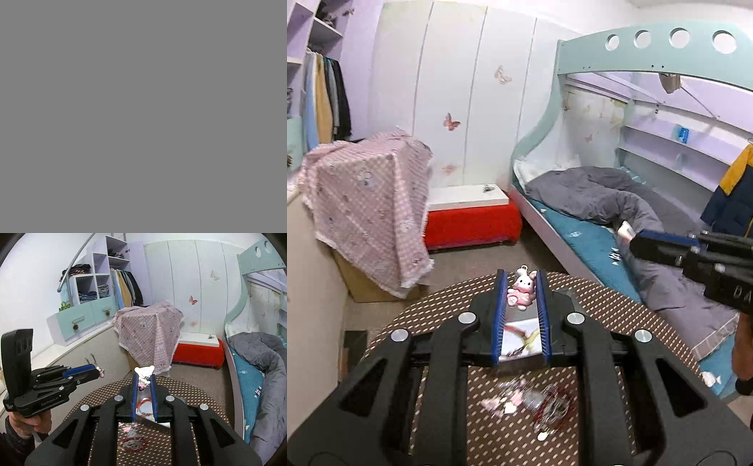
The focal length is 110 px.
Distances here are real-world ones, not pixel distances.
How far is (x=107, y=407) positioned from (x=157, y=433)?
10.44 inches

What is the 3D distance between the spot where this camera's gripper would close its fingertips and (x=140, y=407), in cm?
24.7

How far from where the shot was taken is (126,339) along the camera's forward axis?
1.20m

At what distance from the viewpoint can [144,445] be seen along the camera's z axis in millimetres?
212

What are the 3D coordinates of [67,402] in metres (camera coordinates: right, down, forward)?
(-0.602, 0.417, 0.659)

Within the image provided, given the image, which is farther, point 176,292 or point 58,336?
point 176,292

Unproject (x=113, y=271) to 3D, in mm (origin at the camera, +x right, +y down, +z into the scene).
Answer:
(-346, -927, 1039)

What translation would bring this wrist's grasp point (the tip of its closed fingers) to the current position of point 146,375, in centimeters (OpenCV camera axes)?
(0.3, -0.6, 0.4)

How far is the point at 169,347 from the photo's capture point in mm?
1184

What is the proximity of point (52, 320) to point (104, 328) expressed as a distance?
519 millimetres

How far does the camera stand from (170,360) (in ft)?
4.36

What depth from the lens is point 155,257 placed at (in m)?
1.17

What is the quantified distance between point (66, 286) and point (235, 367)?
1683 mm

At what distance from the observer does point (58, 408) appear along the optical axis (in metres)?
0.58

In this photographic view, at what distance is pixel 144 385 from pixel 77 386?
0.88 m

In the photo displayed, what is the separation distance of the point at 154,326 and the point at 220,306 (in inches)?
41.00

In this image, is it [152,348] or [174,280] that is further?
[174,280]

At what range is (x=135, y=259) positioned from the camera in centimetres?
122.5

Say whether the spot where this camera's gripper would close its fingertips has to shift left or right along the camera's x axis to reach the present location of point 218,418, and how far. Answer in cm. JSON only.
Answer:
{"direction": "right", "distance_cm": 4.7}

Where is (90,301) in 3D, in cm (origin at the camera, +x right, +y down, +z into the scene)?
(-49.9, -45.5, 88.5)

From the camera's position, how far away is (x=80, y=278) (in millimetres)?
777

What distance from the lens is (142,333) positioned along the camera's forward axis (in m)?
1.07

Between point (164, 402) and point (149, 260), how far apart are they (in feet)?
5.85

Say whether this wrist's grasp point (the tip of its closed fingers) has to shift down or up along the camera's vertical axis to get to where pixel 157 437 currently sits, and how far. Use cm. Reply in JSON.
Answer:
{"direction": "down", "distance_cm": 20.0}

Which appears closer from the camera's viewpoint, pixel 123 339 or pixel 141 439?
pixel 141 439

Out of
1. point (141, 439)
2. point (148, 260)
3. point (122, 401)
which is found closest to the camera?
point (122, 401)

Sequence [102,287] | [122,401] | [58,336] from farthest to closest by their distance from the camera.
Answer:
[102,287] > [58,336] > [122,401]
